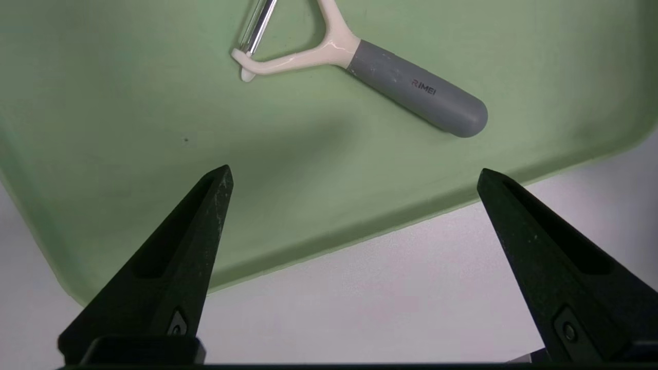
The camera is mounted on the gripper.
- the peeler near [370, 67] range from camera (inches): 7
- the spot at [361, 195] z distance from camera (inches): 8
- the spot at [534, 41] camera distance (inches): 8
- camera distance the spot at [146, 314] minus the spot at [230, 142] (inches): -5
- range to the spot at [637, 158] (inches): 9
